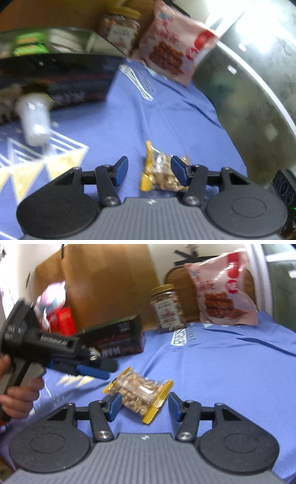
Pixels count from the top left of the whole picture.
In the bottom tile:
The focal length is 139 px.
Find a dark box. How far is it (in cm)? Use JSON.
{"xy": [118, 337], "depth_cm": 31.4}
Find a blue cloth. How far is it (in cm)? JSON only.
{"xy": [221, 373], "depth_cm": 18.4}
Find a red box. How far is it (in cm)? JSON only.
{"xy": [63, 321], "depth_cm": 51.0}
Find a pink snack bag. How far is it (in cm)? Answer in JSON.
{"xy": [223, 292], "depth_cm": 30.2}
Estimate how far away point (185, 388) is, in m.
0.181
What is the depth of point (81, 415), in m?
0.084
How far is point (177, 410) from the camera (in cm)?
9.3
